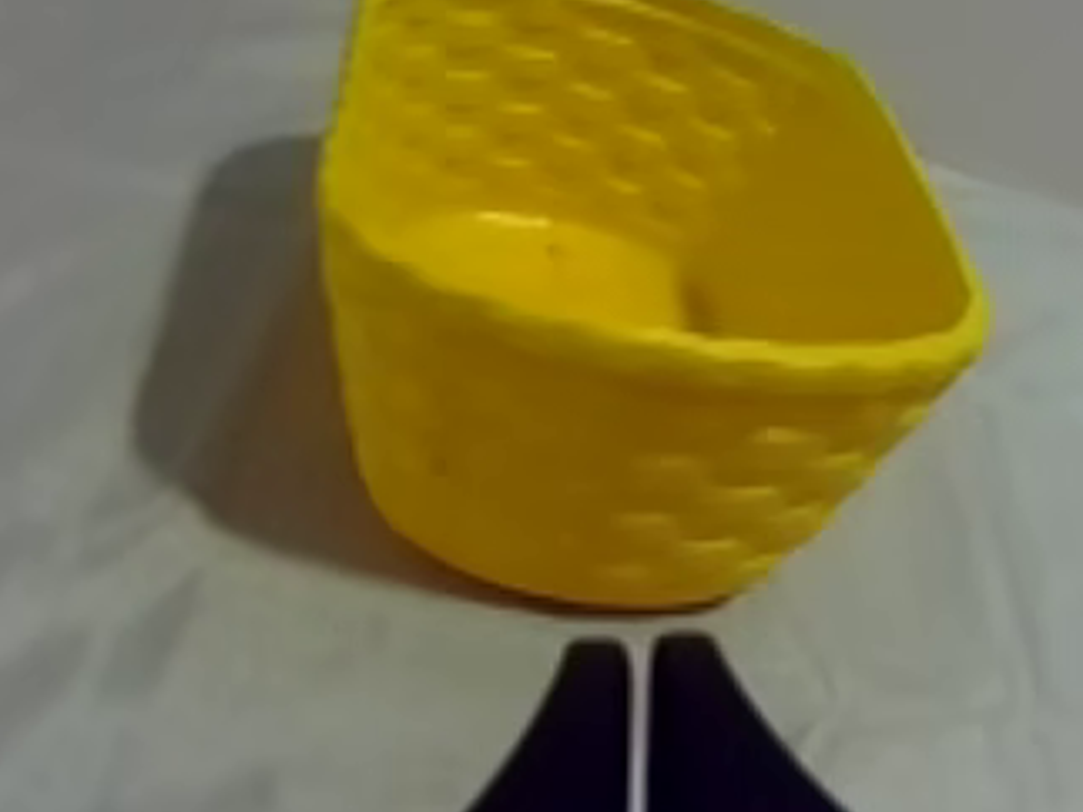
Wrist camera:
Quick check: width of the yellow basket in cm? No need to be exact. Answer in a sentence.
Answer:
The yellow basket is roughly 17 centimetres across.
